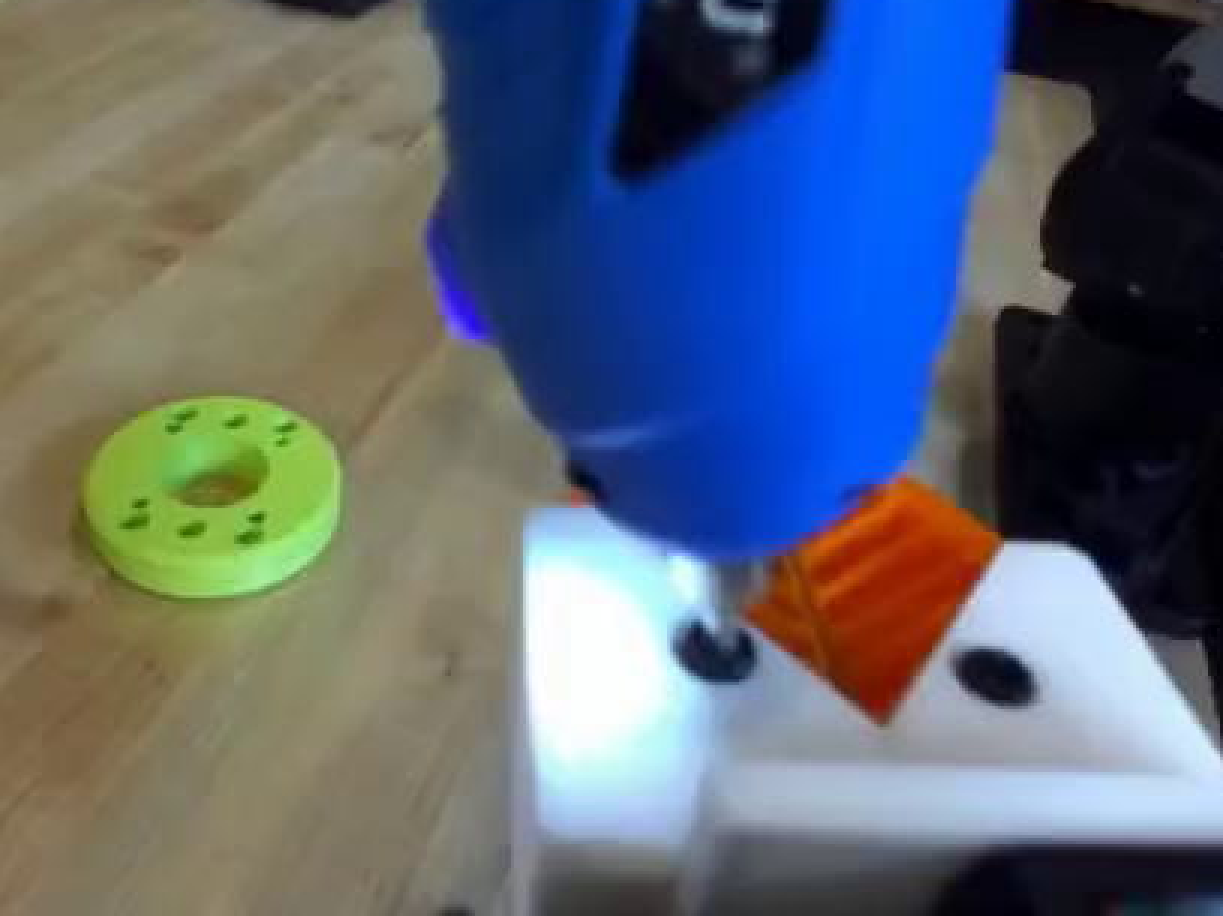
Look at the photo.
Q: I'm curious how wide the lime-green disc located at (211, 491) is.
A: About 8.8 cm.
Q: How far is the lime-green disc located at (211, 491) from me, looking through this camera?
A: It's roughly 40.2 cm from the lens.
